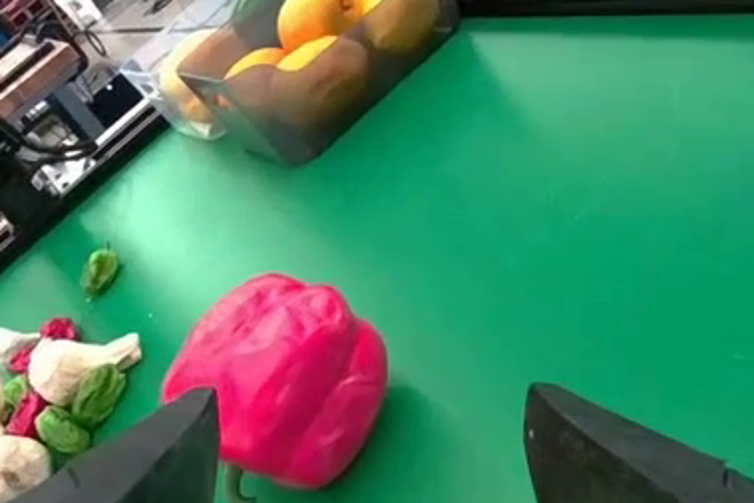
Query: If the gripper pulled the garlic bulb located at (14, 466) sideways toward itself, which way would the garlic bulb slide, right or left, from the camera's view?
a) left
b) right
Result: b
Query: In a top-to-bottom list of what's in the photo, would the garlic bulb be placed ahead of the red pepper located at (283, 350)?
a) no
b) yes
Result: a
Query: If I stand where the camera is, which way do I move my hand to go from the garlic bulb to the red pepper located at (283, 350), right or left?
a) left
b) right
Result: b
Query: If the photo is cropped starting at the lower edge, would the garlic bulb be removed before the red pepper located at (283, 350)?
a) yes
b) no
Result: a
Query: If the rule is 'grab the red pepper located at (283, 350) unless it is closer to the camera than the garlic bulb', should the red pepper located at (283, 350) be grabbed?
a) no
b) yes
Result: a
